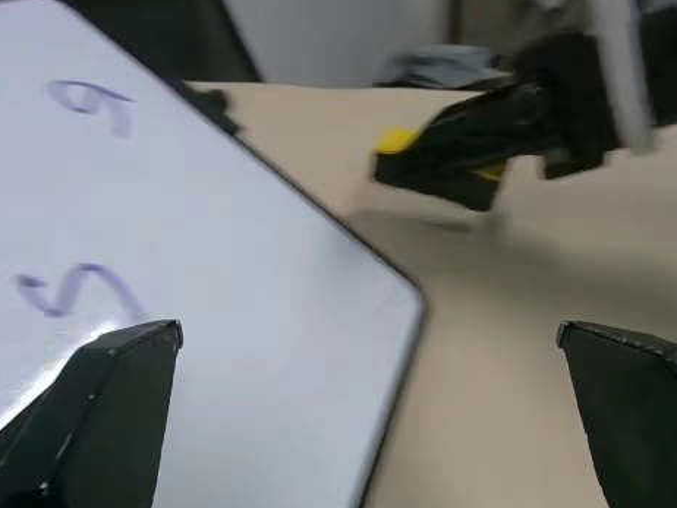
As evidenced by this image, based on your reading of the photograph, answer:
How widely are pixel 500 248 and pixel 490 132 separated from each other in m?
0.09

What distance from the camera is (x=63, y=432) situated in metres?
0.06

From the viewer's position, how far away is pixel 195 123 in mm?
246

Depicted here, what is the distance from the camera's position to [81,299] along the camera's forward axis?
16.0 centimetres

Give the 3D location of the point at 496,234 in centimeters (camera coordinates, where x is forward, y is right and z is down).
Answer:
(34.1, 9.2, -1.1)

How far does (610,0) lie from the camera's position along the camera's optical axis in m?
0.22

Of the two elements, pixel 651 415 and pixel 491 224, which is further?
pixel 491 224

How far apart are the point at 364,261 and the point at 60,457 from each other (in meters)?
0.19

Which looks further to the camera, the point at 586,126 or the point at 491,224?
the point at 491,224

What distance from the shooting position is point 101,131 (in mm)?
211

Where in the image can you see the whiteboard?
(194, 375)

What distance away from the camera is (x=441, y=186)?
0.30 m

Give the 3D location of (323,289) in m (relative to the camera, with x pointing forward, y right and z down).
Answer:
(0.221, -0.006, 0.014)

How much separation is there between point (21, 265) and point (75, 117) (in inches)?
2.90

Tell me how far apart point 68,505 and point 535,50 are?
0.24 m

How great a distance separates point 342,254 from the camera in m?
0.24

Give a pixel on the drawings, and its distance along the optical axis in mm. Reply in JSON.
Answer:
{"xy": [72, 286], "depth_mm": 161}

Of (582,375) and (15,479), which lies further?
(582,375)

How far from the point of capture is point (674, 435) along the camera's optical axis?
71mm
